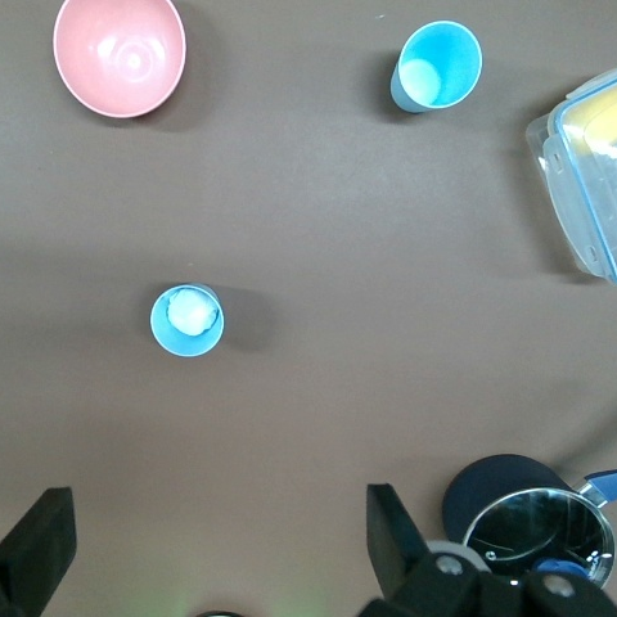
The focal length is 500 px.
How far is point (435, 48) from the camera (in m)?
0.503
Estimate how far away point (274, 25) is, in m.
0.530
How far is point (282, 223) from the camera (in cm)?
57.4
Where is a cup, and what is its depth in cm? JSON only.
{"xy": [436, 73], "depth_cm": 53.1}
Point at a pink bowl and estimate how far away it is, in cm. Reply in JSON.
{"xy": [118, 48], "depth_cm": 53.4}
